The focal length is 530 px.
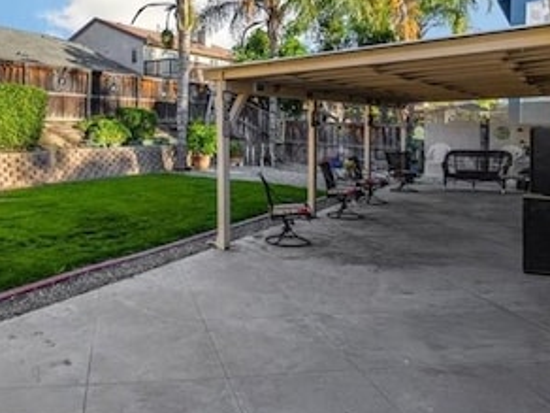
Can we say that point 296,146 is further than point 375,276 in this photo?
Yes

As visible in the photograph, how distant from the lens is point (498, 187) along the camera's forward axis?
16160 mm

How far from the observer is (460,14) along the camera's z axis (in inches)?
869

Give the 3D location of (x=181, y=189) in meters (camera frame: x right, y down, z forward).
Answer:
(-2.34, -0.43, 13.04)

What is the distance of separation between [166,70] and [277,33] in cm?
1179

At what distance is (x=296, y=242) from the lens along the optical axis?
321 inches

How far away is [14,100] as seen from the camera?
13.5 m

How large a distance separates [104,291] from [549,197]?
5.17m

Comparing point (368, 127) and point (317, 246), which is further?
point (368, 127)

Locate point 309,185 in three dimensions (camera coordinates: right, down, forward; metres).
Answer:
(0.58, -0.44, 10.78)

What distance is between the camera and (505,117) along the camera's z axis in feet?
65.5

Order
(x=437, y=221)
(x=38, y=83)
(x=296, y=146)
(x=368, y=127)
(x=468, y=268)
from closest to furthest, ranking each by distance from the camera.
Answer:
(x=468, y=268) → (x=437, y=221) → (x=368, y=127) → (x=38, y=83) → (x=296, y=146)

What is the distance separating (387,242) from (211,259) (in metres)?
2.86

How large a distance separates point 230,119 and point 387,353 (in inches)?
159

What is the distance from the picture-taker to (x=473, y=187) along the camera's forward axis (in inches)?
618

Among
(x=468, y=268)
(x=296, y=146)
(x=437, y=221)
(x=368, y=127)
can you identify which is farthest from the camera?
(x=296, y=146)

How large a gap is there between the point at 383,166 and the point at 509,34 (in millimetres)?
14649

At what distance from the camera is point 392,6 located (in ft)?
66.4

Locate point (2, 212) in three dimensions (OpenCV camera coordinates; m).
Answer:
(-5.09, 0.15, 9.20)

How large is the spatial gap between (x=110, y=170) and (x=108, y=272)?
10290mm

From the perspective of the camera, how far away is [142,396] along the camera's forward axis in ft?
11.0

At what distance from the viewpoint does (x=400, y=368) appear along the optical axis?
13.6 feet

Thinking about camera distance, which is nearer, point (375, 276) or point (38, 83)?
point (375, 276)
